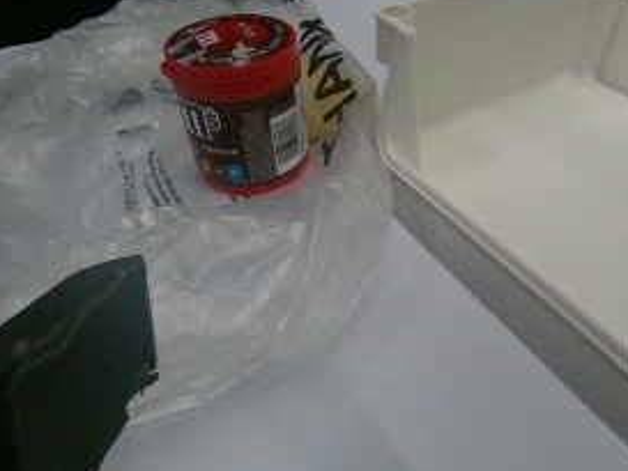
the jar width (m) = 0.057
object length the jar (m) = 0.088
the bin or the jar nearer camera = jar
